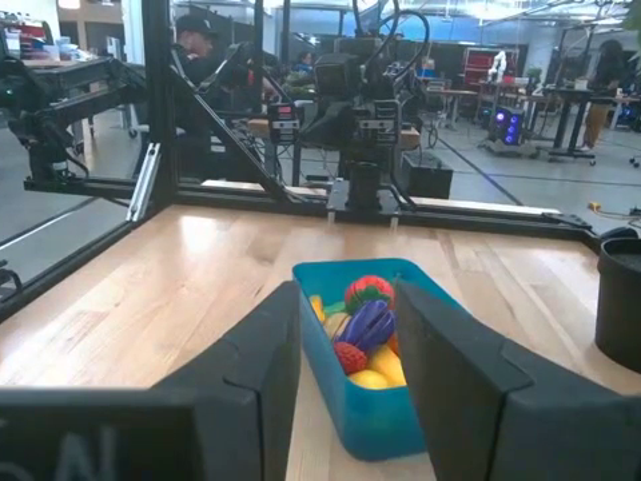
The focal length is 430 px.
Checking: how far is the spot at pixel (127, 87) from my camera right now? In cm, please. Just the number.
96.9

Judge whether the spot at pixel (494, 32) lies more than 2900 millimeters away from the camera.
Yes

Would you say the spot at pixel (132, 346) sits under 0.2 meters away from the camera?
No

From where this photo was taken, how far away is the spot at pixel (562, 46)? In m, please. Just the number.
4.840

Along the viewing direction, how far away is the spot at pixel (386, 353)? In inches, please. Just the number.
14.0

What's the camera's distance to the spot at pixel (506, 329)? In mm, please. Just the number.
479

